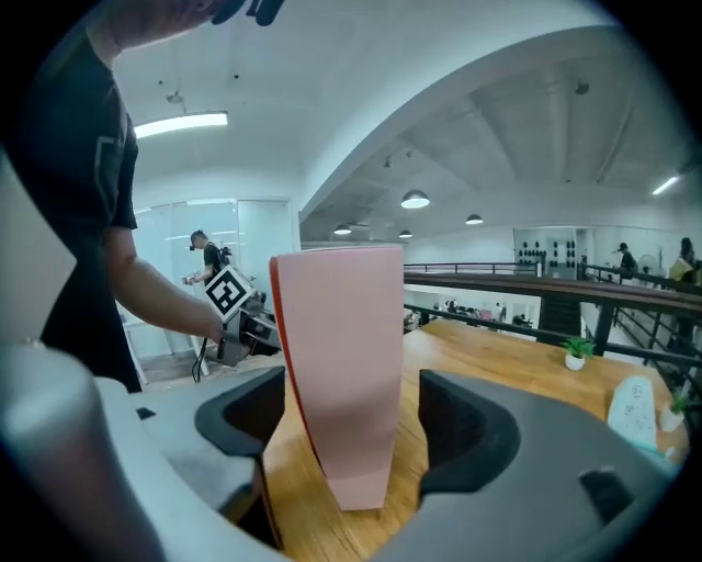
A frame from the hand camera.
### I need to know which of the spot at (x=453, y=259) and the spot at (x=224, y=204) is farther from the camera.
For the spot at (x=453, y=259) versus the spot at (x=224, y=204), the deeper object is the spot at (x=453, y=259).

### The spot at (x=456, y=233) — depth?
In this image, the depth of the spot at (x=456, y=233) is roughly 572 cm.

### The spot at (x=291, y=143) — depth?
The estimated depth of the spot at (x=291, y=143) from the camera is 242 cm.

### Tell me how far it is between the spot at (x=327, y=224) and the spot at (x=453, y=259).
Going straight from the spot at (x=327, y=224) to the spot at (x=453, y=259) covers 515 cm.

